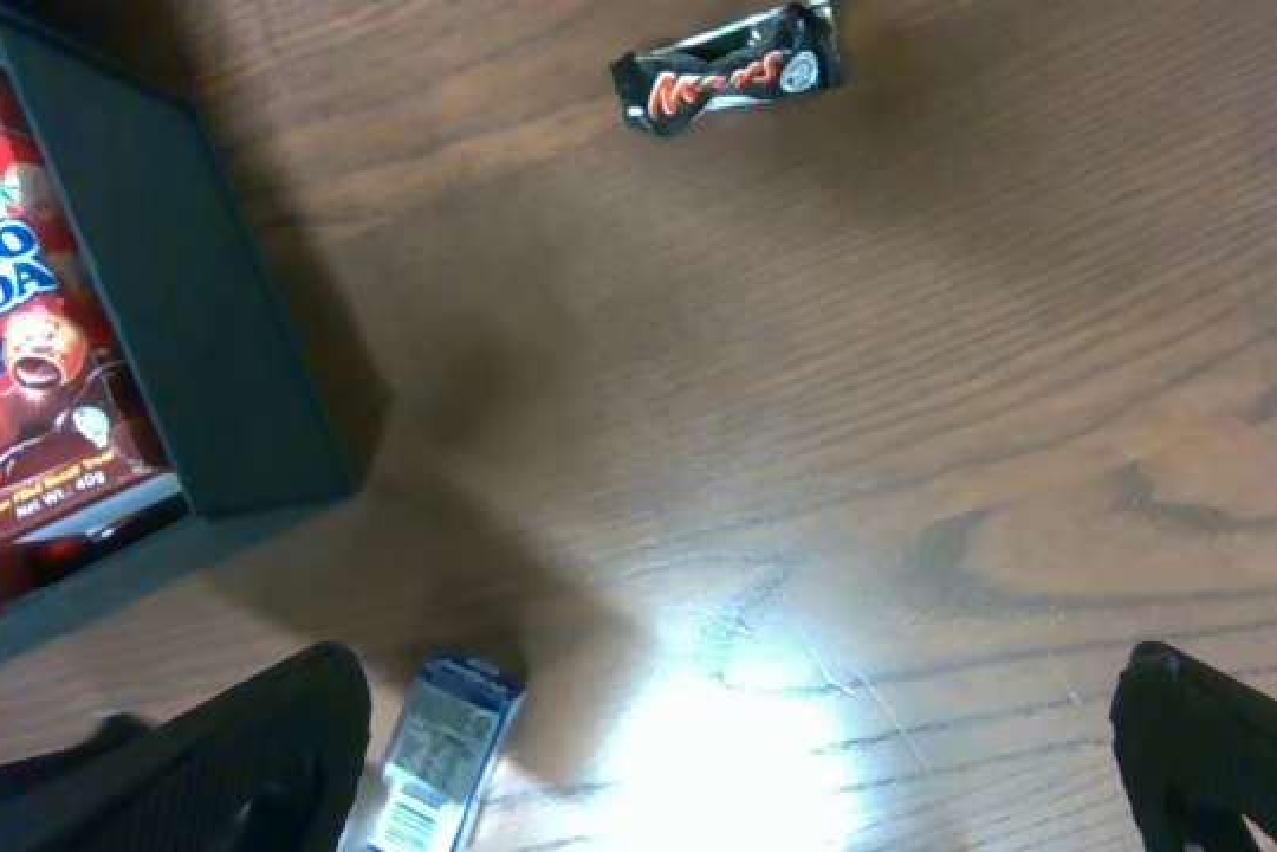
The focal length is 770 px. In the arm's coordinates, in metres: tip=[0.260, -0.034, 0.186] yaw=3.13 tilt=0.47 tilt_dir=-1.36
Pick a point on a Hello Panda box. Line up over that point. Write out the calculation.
Hello Panda box: pixel (74, 448)
Spot straight below the gripper: (799, 529)
Offset right in the image ≈ -0.219 m
Offset up in the image ≈ 0.030 m
Image right, in the arm's axes = (cos(yaw), sin(yaw)) = (cos(3.13), sin(3.13)) = (-1.000, 0.012)
Image up, in the arm's axes = (-sin(yaw), cos(yaw)) = (-0.012, -1.000)
Move = offset right × image right + offset up × image up = -0.219 × (-1.000, 0.012) + 0.030 × (-0.012, -1.000) = (0.219, -0.033) m
New position = tip + move = (0.260, -0.034) + (0.219, -0.033) = (0.479, -0.067) m
Distance to move = √(0.219² + (-0.033)²) = 0.221 m
Lined up to begin with (within 0.02 m)? 0.221 ≥ 0.02, so no
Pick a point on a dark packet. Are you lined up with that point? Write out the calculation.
Dark packet: pixel (762, 60)
Spot straight below the gripper: (799, 529)
Offset right in the image ≈ -0.011 m
Offset up in the image ≈ 0.167 m
Image right, in the arm's axes = (cos(yaw), sin(yaw)) = (cos(3.13), sin(3.13)) = (-1.000, 0.012)
Image up, in the arm's axes = (-sin(yaw), cos(yaw)) = (-0.012, -1.000)
Move = offset right × image right + offset up × image up = -0.011 × (-1.000, 0.012) + 0.167 × (-0.012, -1.000) = (0.009, -0.167) m
New position = tip + move = (0.260, -0.034) + (0.009, -0.167) = (0.269, -0.201) m
Distance to move = √(0.009² + (-0.167)²) = 0.167 m
Lined up (within 0.02 m)? 0.167 ≥ 0.02, so no
